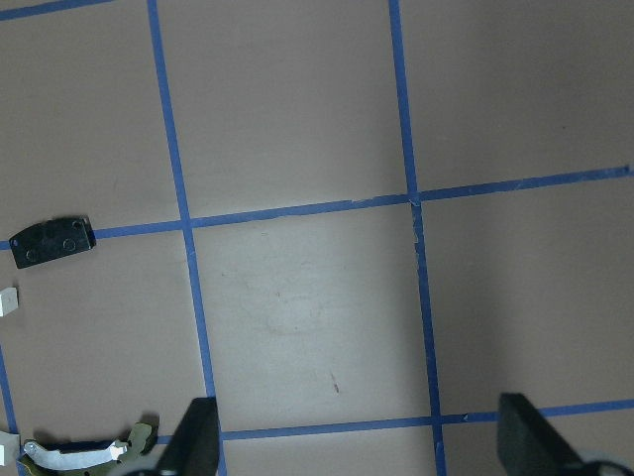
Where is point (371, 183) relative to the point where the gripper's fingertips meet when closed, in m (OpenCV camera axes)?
(0.041, -0.115, 0.309)

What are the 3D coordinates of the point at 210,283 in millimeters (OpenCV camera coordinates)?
(-117, 46, 494)

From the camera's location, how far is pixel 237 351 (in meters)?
0.501

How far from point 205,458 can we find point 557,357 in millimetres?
448

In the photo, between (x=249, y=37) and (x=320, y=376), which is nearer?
(x=249, y=37)

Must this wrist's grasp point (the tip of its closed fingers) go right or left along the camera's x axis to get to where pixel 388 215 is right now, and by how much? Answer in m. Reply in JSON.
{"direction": "right", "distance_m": 0.059}

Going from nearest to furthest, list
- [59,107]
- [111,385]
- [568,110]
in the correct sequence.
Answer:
[568,110]
[59,107]
[111,385]

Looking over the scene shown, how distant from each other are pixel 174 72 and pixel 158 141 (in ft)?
0.236

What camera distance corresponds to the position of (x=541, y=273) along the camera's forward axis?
46.7 centimetres

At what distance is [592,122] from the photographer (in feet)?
1.466

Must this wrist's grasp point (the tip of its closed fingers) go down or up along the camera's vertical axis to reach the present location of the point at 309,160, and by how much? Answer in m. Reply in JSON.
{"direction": "up", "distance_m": 0.139}

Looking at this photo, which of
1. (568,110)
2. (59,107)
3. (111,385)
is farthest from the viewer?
(111,385)

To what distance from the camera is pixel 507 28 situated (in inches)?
17.43

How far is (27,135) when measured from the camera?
0.490 metres

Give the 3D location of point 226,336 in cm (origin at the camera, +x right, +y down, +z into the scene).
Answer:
(-10.1, 10.5, 50.0)

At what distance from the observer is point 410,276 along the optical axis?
18.80 inches

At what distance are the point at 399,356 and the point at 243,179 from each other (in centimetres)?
24.9

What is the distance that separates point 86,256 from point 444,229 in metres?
0.384

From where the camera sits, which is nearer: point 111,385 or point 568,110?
point 568,110

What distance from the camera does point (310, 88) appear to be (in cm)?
46.3

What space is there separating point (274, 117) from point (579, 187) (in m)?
0.312

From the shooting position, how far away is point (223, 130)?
18.68 inches

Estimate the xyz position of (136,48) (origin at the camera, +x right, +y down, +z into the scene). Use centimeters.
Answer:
(-18.8, -19.7, 47.1)

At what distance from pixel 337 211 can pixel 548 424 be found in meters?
0.364

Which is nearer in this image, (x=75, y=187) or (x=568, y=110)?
(x=568, y=110)

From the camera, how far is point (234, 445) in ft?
1.685

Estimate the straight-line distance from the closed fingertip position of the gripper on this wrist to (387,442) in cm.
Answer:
38.2
